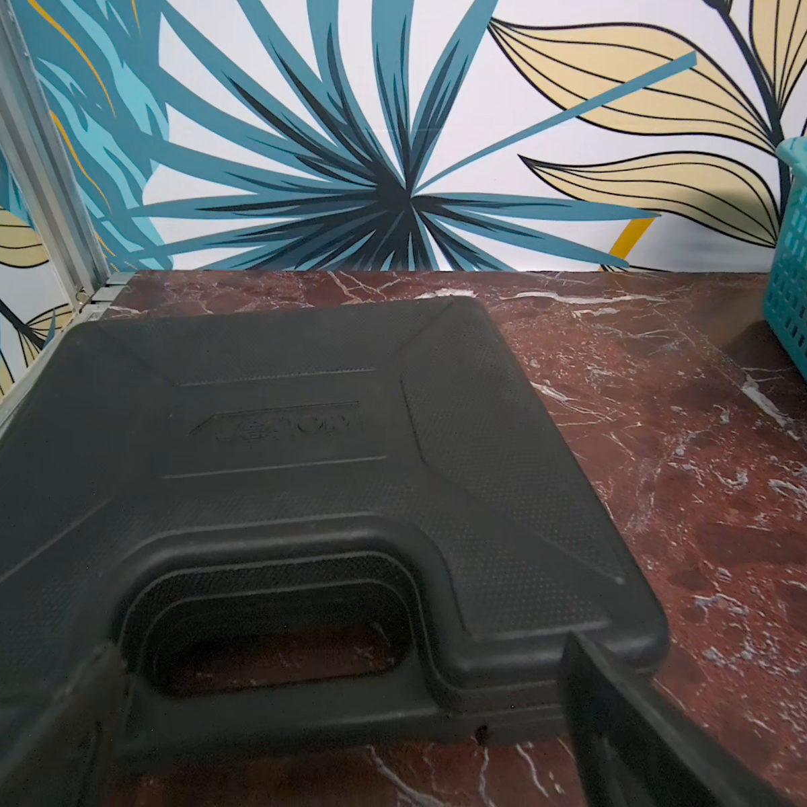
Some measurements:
What is the depth gap between the gripper fingertips and the black case at (294, 432), along the approach direction only?
A: 93 mm
B: 25 mm
C: 13 mm
D: 49 mm
Answer:
A
Does the end effector need a leftward or rightward shift to align with the black case at (294, 432)?
A: right
B: left
Answer:
B
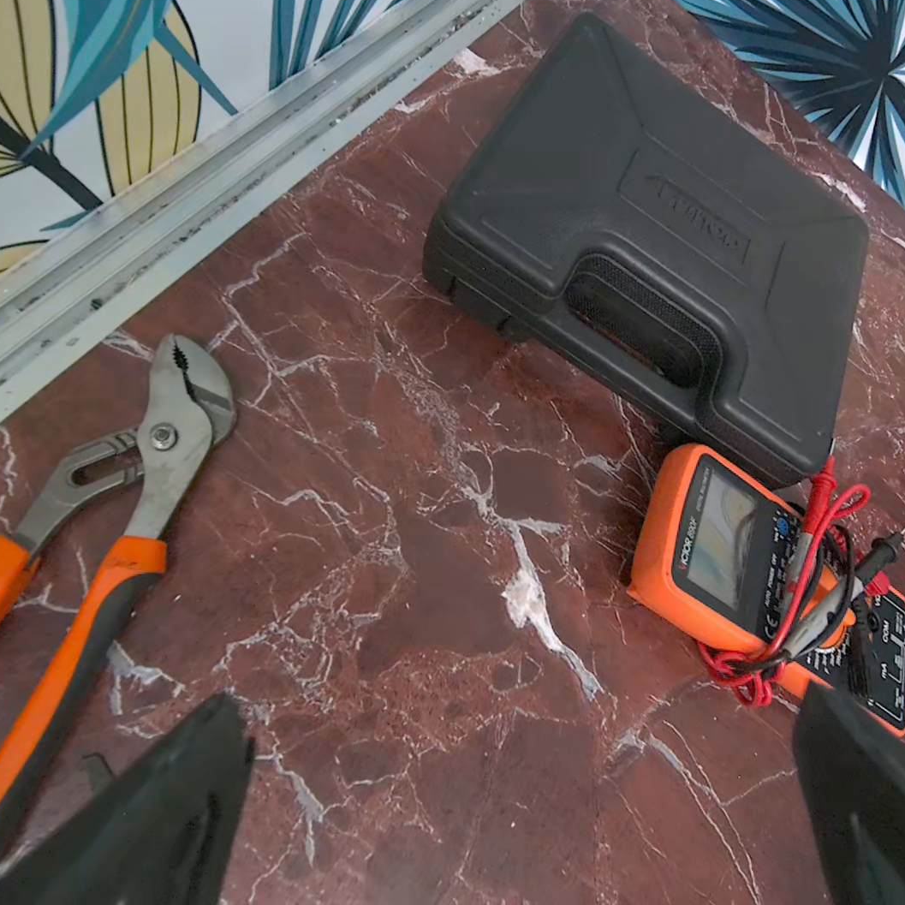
What is the depth gap between the gripper fingertips and the flat black hard-shell case at (646, 234), along the approach direction only?
A: 139 mm
B: 241 mm
Answer:
B
Does the end effector need a leftward or rightward shift to align with the flat black hard-shell case at (646, 234)?
A: right
B: left
Answer:
A
